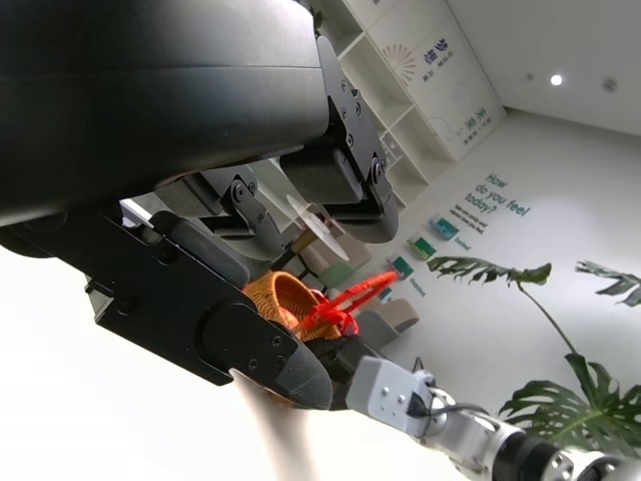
- Which is closest to the camera between the point at (x=546, y=371) and the point at (x=585, y=133)?
[1] the point at (x=546, y=371)
[2] the point at (x=585, y=133)
- [1] the point at (x=546, y=371)
- Find the depth of the point at (x=484, y=241).
[1] 3.28 meters
[2] 1.71 meters
[3] 0.89 meters
[4] 6.29 meters
- [1] 3.28 meters
- Depth-wise, which is further back, the point at (x=45, y=271) or the point at (x=424, y=234)?
[1] the point at (x=424, y=234)
[2] the point at (x=45, y=271)
- [1] the point at (x=424, y=234)
- The point at (x=424, y=234) from the point at (x=585, y=133), distance?
[1] 13.67 meters
[2] 1.55 meters
[3] 3.20 meters
[4] 6.61 meters
- [2] 1.55 meters
